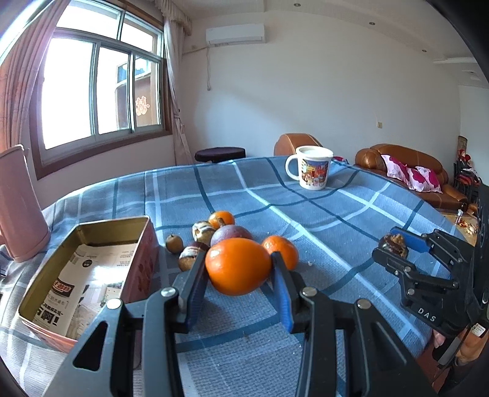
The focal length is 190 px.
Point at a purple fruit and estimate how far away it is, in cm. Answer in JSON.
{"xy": [226, 232], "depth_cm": 20.8}
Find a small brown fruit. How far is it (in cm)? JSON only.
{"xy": [174, 243], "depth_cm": 23.7}
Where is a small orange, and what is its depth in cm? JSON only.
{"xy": [238, 265], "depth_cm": 9.1}
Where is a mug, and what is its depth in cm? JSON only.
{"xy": [313, 159], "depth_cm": 40.1}
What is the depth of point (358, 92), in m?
1.829
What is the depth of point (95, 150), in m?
1.012
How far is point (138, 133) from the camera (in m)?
1.571
